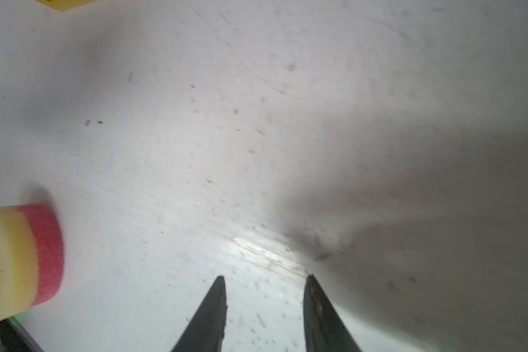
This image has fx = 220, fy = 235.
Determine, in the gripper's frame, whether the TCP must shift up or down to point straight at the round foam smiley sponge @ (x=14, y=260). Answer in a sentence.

You'd move down.

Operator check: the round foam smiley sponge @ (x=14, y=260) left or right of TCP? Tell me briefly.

Easy: left.

